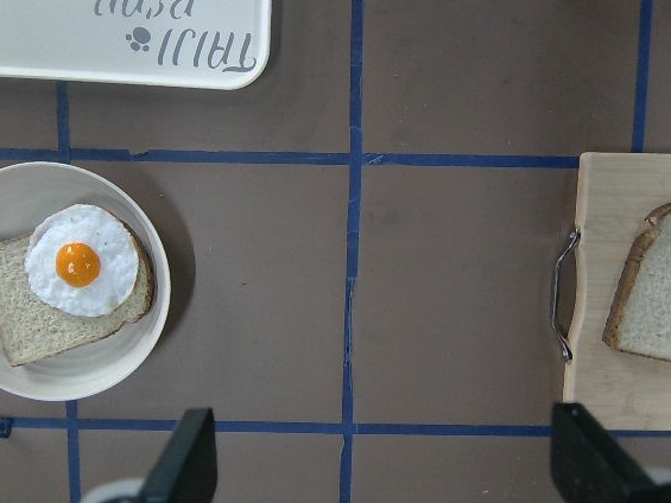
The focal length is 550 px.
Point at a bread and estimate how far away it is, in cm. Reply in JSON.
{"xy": [662, 318], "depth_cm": 45.9}
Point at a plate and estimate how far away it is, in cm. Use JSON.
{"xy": [10, 201], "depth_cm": 45.4}
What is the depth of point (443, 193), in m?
0.469
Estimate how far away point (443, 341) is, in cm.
48.3
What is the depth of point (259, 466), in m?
0.495
